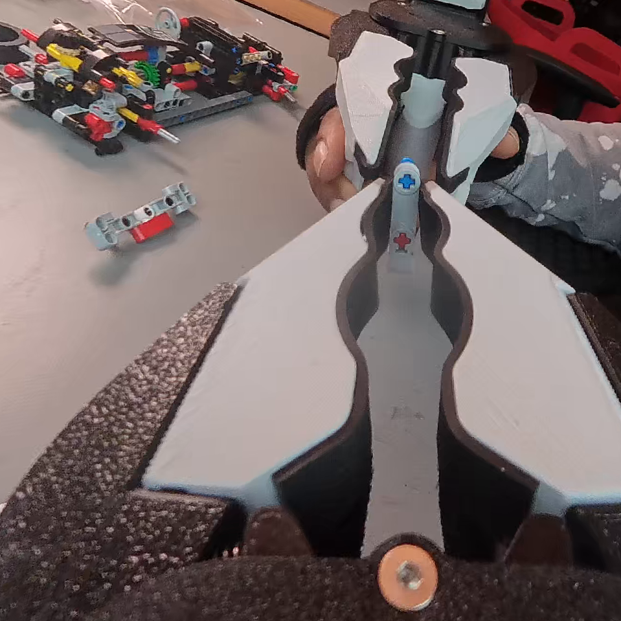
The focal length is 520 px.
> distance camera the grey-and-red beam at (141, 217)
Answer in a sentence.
The grey-and-red beam at (141, 217) sits about 0.296 meters away.
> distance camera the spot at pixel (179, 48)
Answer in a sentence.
The spot at pixel (179, 48) sits about 0.416 meters away.
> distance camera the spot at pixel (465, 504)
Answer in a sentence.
The spot at pixel (465, 504) sits about 0.077 meters away.
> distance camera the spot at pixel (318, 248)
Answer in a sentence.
The spot at pixel (318, 248) sits about 0.107 meters away.
